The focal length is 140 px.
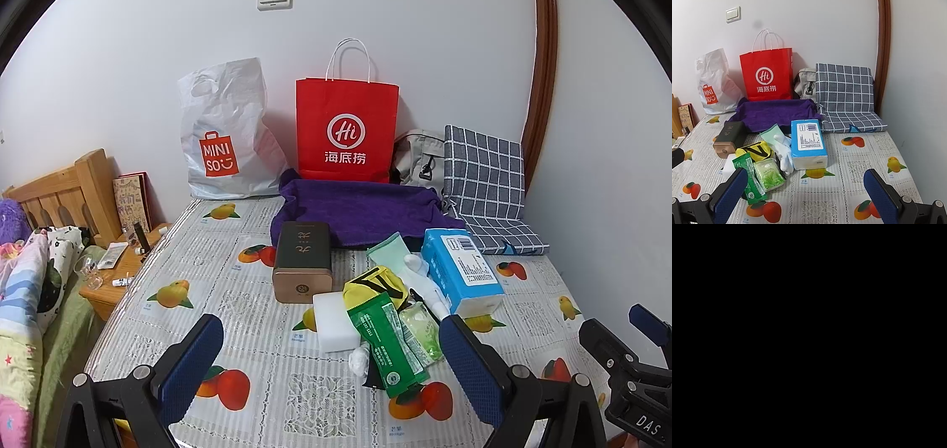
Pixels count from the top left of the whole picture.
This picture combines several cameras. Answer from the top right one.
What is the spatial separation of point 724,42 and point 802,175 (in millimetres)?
779

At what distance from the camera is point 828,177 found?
0.318 metres

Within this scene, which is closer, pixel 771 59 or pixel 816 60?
pixel 771 59

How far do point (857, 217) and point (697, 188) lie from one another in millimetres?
430

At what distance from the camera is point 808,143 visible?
0.350 metres

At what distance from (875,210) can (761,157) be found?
32.7 cm

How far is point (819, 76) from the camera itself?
55.5 cm

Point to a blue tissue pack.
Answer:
[809,141]

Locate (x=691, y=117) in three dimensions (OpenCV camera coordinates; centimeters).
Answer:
(-88.3, 0.5, 74.1)

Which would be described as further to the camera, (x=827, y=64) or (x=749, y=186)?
(x=827, y=64)

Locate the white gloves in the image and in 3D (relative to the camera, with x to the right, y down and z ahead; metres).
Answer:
[786,154], at (-0.064, 0.116, 0.360)

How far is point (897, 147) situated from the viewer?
1.848ft

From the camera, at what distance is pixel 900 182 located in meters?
0.282

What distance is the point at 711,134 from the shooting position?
462 mm

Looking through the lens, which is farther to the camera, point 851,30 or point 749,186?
point 851,30

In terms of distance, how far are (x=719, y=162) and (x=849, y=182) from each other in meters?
0.396

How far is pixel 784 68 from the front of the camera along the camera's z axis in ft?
1.907

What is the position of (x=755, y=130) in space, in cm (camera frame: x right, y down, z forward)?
(-19.1, 6.1, 45.2)

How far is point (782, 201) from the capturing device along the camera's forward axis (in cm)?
25.6
